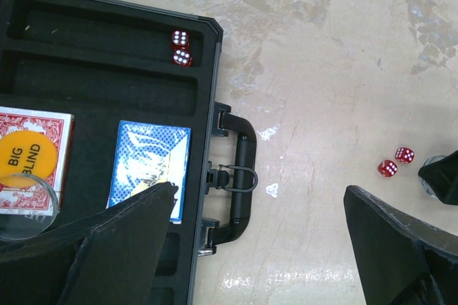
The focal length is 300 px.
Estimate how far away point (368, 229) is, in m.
0.111
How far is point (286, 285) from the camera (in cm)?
36.5
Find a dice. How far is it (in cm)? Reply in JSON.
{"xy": [388, 167], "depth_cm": 39.3}
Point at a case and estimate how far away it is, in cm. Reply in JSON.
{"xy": [74, 50], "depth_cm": 28.3}
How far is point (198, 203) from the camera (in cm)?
29.6
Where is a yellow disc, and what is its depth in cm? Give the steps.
Position in the image: (23, 154)
Opposite edges: (11, 133), (31, 173)
Size in pixels = sqrt((31 - 11)^2 + (173 - 133)^2) = 45 px
Real size ≈ 3.9 cm
Depth = focal length * real size / size in pixels = 300 * 3.9 / 45 = 26.0 cm
